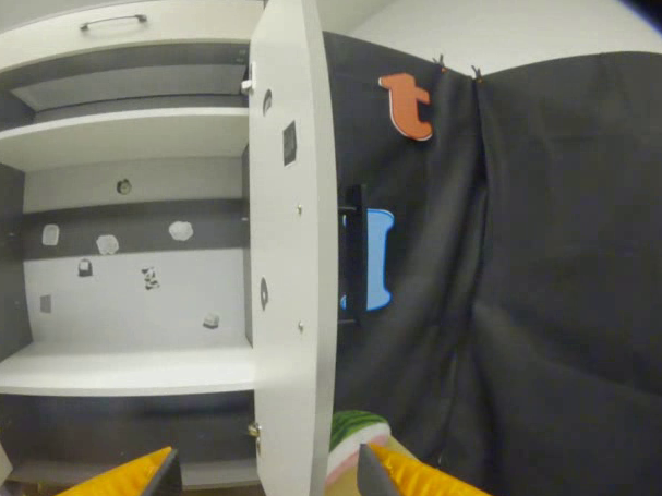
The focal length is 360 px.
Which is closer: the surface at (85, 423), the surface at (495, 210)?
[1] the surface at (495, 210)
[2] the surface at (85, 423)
2
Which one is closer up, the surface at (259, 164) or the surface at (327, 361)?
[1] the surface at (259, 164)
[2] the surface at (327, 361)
2
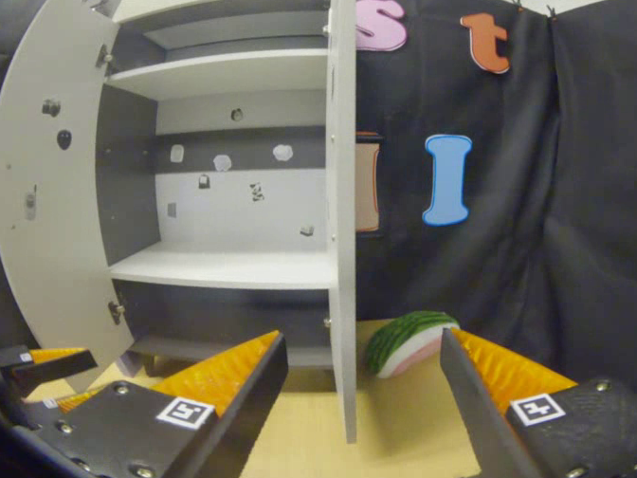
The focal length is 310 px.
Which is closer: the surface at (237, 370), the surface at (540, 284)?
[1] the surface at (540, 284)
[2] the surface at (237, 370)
2
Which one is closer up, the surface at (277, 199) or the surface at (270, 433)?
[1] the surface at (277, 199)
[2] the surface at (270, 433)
2
